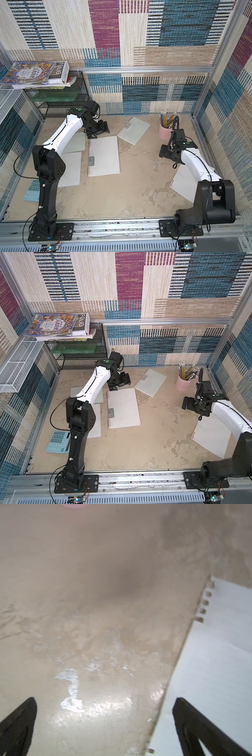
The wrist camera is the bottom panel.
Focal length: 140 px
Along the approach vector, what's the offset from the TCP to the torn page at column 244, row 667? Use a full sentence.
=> Looking down the gripper's axis, the fingertips are behind the torn page at column 244, row 667 by 6.8 centimeters.
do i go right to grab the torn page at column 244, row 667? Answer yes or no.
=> Yes
